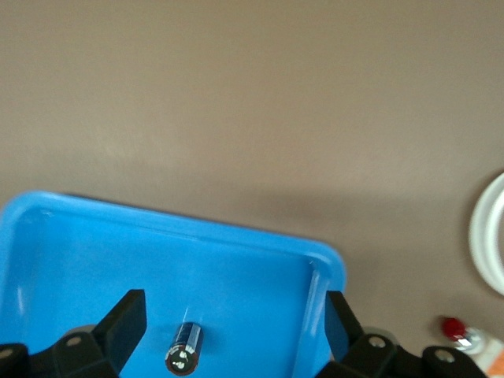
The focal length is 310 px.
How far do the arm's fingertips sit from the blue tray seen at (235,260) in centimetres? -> About 16.0 cm.
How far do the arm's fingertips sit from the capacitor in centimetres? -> About 14.7 cm.
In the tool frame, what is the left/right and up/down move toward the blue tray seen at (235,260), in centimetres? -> Left 1.0 cm; down 2.4 cm.
